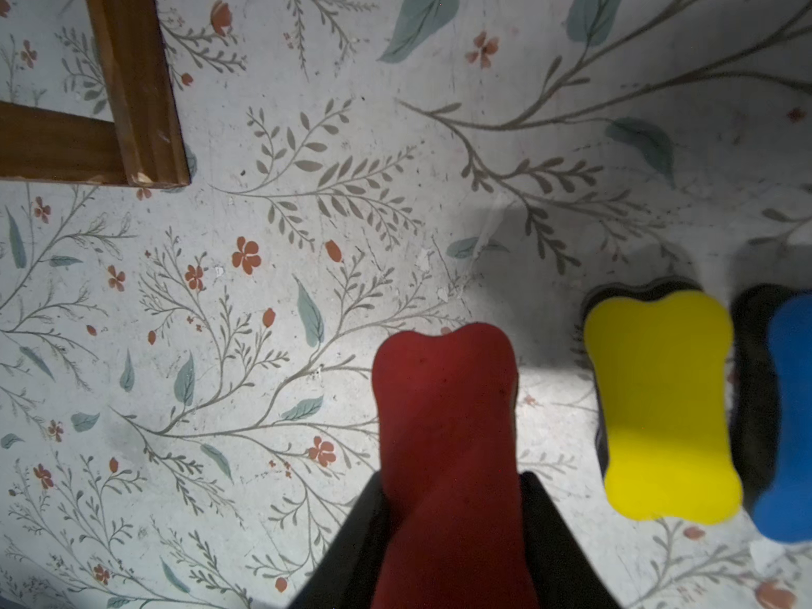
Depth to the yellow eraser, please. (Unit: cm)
10.6

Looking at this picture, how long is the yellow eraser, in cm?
6.7

